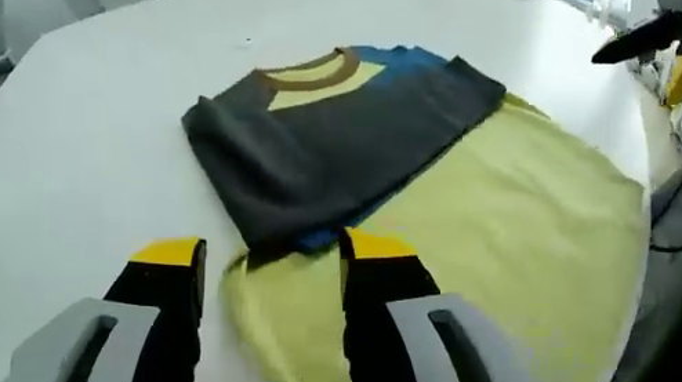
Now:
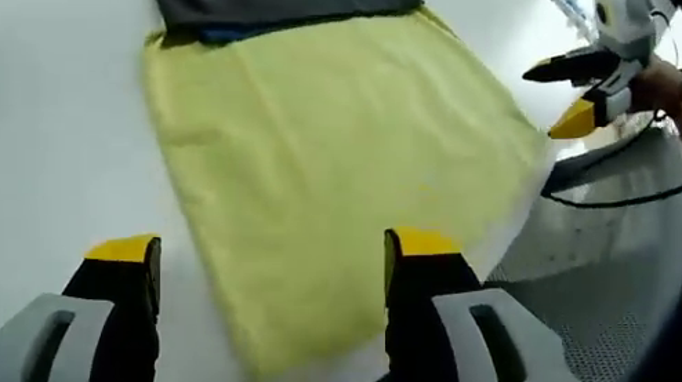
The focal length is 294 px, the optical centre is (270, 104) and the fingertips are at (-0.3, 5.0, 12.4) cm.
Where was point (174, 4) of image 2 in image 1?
[243, 198]
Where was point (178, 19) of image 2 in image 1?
[260, 229]
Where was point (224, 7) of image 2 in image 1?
[309, 187]
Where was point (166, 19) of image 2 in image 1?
[241, 229]
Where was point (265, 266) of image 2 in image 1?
out of view
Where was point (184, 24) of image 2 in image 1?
[270, 236]
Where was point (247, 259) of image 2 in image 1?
out of view
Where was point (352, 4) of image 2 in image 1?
[448, 123]
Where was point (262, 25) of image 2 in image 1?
[367, 205]
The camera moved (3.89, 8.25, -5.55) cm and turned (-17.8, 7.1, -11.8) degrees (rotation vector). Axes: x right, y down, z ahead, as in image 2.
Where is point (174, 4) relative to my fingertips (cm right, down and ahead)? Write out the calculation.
Same point in image 1: (243, 198)
Lens distortion: too large to triangulate
Estimated depth ~ 24.0 cm
Right of the camera ~ -8.5 cm
Down from the camera ~ -8.8 cm
Offset = (right, down, depth) - fingertips = (-8.5, -8.8, 24.0) - (-0.3, 5.0, 12.4) = (-8.2, -13.8, 11.6) cm
Would the fingertips close on that exact spot? no
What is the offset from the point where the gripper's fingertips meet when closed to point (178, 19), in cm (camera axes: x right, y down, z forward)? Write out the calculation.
Same point in image 1: (260, 229)
Lens distortion: too large to triangulate
Estimated depth ~ 22.1 cm
Right of the camera ~ -7.4 cm
Down from the camera ~ -6.8 cm
Offset = (right, down, depth) - fingertips = (-7.4, -6.8, 22.1) - (-0.3, 5.0, 12.4) = (-7.1, -11.8, 9.7) cm
Would the fingertips close on that exact spot? no
